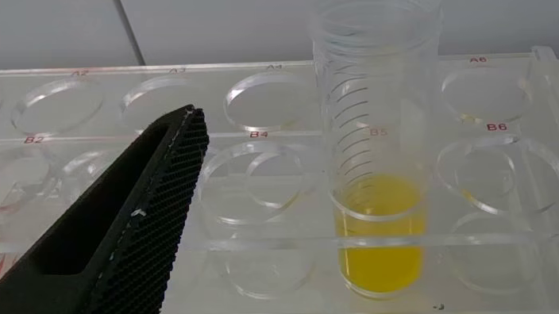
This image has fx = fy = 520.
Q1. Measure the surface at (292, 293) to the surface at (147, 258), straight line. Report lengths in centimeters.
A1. 11.0 cm

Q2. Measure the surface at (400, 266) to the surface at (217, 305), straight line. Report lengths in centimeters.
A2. 7.7 cm

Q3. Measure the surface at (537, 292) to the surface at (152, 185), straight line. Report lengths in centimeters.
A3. 14.7 cm

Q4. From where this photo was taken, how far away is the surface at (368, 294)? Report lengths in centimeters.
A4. 16.4 cm

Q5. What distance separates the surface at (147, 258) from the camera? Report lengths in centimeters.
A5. 9.4 cm

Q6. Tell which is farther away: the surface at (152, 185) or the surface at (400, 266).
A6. the surface at (400, 266)

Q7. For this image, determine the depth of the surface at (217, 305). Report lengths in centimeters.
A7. 19.8 cm

